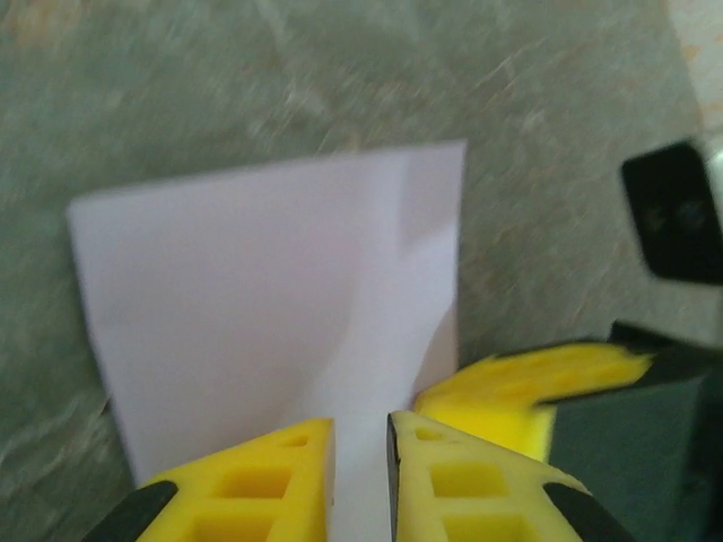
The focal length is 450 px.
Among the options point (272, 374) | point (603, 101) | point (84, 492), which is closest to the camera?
point (84, 492)

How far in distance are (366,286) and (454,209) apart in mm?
57

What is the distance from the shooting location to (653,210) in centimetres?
13.7

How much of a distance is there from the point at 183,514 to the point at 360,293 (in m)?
0.086

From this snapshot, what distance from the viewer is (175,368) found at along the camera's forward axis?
0.100 meters

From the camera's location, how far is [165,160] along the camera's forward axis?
10.8cm

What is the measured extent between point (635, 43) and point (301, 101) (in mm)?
364

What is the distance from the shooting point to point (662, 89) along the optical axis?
388 mm

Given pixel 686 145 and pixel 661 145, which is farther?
pixel 661 145

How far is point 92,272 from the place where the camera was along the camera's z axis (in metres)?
0.093

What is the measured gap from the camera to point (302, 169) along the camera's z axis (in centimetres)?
13.2

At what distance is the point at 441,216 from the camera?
16.7 centimetres

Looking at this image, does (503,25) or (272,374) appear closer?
(272,374)

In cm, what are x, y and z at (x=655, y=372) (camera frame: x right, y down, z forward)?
(7.5, 2.5, 11.0)

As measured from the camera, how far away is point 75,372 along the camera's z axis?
88 millimetres

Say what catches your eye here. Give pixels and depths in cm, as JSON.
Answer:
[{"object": "sheet", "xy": [271, 294], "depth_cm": 11.8}]

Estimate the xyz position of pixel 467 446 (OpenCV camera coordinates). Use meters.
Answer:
(0.019, 0.029, 0.074)

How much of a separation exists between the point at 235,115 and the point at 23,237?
0.197 ft
